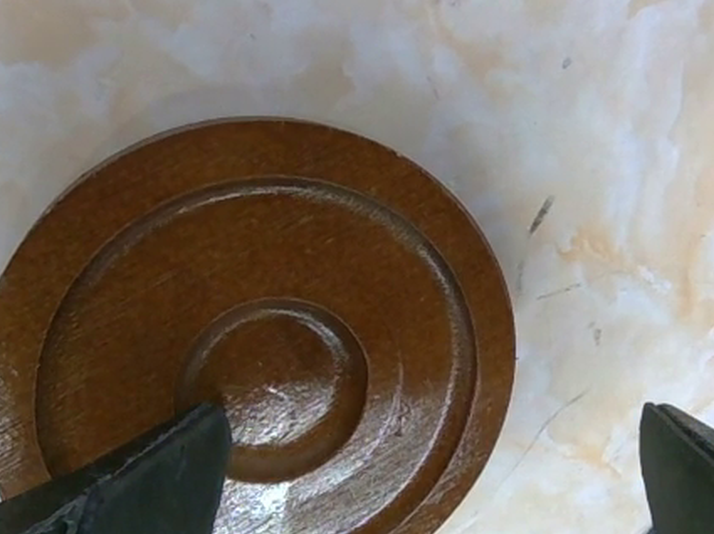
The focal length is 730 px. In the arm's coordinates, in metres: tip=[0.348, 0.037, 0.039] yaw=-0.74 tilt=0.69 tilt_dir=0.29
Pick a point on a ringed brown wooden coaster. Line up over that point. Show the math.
Ringed brown wooden coaster: pixel (257, 274)
Where the gripper would land: (408, 402)
Error right in the image ≈ -0.030 m
Error up in the image ≈ 0.030 m
Image right, in the arm's axes = (cos(yaw), sin(yaw)) = (cos(-0.74), sin(-0.74)) = (0.738, -0.674)
Image up, in the arm's axes = (-sin(yaw), cos(yaw)) = (0.674, 0.738)
Move = error right × image right + error up × image up = -0.030 × (0.738, -0.674) + 0.030 × (0.674, 0.738) = (-0.002, 0.042) m
Goal = tip + move = (0.348, 0.037) + (-0.002, 0.042) = (0.346, 0.079) m
Distance to move = √((-0.002)² + 0.042²) = 0.042 m
Lined up already (within 0.02 m)? 0.042 ≥ 0.02, so no
